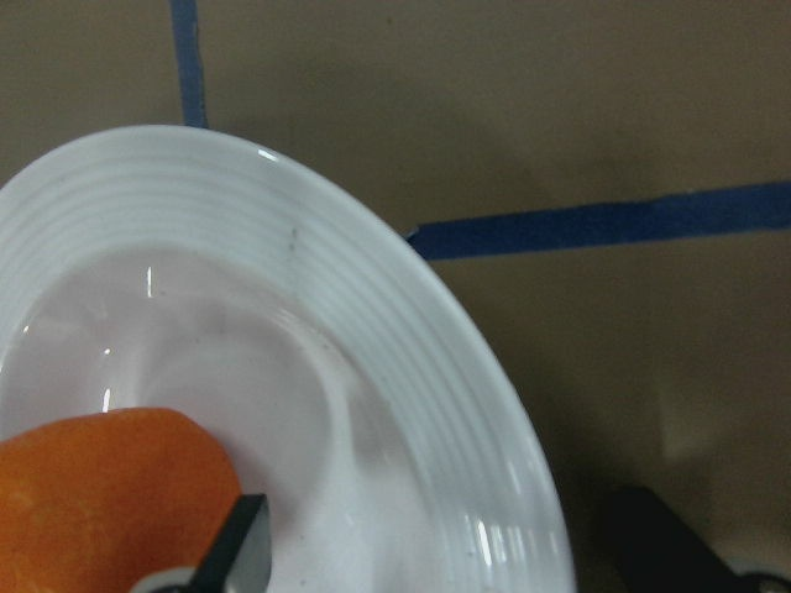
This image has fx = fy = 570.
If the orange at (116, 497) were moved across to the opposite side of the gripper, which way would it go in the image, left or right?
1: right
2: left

1

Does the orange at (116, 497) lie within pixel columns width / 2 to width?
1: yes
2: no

2

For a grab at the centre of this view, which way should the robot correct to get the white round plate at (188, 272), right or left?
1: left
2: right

1

